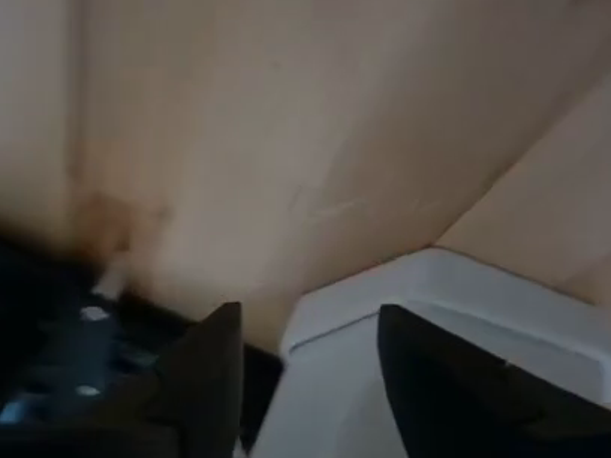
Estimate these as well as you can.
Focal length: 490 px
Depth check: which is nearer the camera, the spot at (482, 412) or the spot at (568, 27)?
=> spot at (482, 412)
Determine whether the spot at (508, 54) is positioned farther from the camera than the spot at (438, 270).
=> No.
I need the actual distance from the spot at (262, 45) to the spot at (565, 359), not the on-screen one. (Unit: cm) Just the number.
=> 13.8
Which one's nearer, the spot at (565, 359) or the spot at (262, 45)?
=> spot at (262, 45)
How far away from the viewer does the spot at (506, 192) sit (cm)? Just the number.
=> 16.0
